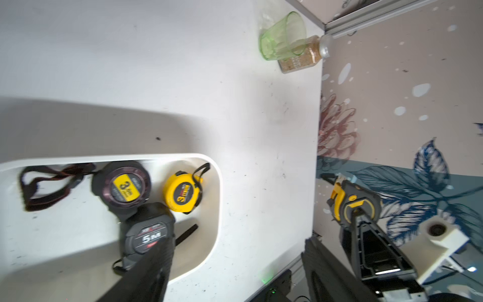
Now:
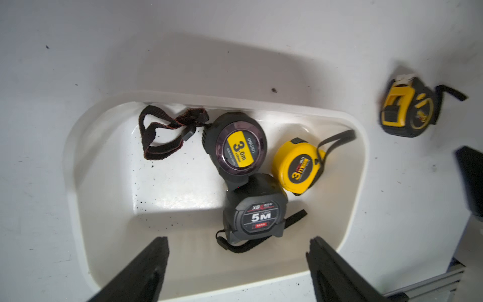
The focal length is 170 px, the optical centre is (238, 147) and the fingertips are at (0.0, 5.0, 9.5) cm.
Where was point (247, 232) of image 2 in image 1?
[140, 253]
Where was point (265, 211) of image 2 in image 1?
[155, 231]
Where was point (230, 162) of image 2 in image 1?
[117, 198]
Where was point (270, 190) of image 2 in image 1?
[157, 214]
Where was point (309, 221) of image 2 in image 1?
[199, 232]
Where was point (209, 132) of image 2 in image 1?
[96, 178]
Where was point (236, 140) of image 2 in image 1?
[122, 181]
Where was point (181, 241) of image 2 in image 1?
[72, 285]
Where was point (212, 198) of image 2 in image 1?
[107, 234]
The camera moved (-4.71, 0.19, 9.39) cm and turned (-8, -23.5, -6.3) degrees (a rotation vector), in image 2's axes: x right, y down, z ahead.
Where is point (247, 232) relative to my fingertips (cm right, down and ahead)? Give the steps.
Match in image 1: (140, 253)
Lens distortion: small
Corrected for the turn = (140, 253) rotated by (8, 23.5, 6.3) degrees = (215, 206)
Disparity in x = 215 - 247 = -32 px
Pixels from centre = 215 - 238 = -23 px
Depth = (focal length * move right - pixels from centre * move ahead) / disparity = (170 * (-4.71) - (-23) * 9.39) / (-32) = (-800.7 - (-215.97)) / (-32) = -584.73 / (-32) = 18.3 cm
Right of the camera ~ 0.9 cm
Down from the camera ~ 8.6 cm
From the fingertips = (right, down, depth) - fingertips = (0.9, 8.6, 18.3) - (0.0, 5.0, 9.5) = (0.9, 3.6, 8.8) cm
Is that point where the fingertips would close? no
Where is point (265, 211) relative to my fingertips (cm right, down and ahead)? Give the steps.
Match in image 1: (155, 231)
Lens distortion: small
Corrected for the turn = (155, 231) rotated by (8, 23.5, 6.3) degrees = (227, 192)
Disparity in x = 227 - 265 = -38 px
Pixels from centre = 227 - 238 = -11 px
Depth = (focal length * move right - pixels from centre * move ahead) / disparity = (170 * (-4.71) - (-11) * 9.39) / (-38) = (-800.7 - (-103.29)) / (-38) = -697.41 / (-38) = 18.4 cm
Right of the camera ~ 2.9 cm
Down from the camera ~ 6.4 cm
From the fingertips = (right, down, depth) - fingertips = (2.9, 6.4, 18.4) - (0.0, 5.0, 9.5) = (2.9, 1.4, 8.9) cm
Is that point where the fingertips would close? no
